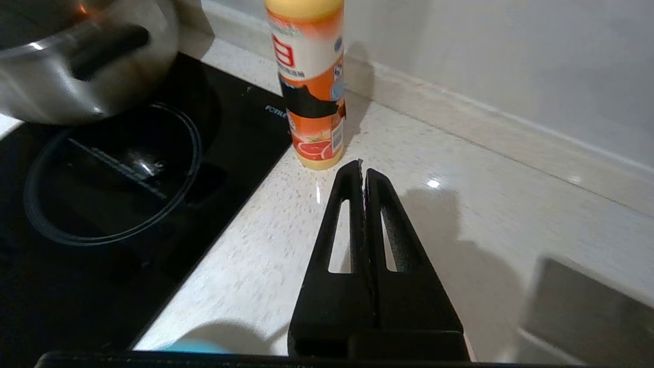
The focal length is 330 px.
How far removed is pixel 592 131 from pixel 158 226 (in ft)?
1.482

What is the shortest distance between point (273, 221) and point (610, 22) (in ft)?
1.103

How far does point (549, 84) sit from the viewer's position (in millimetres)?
325

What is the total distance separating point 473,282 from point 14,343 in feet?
1.311

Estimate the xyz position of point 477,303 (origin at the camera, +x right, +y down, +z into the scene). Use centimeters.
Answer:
(13.4, 10.3, 29.2)

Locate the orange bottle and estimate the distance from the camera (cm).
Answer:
(310, 86), 25.1 cm

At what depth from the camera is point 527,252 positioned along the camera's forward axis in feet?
1.029

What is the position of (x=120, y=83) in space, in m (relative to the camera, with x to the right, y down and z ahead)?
(-0.232, -0.117, 0.367)

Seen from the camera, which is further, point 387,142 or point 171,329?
point 387,142

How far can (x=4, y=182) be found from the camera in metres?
0.357

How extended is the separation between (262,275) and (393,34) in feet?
0.989

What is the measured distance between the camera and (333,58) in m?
0.237

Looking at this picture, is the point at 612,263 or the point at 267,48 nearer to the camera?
the point at 612,263

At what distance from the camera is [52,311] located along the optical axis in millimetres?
288

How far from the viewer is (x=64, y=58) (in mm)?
305

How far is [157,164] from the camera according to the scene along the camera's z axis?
370mm

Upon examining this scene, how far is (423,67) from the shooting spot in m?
0.389
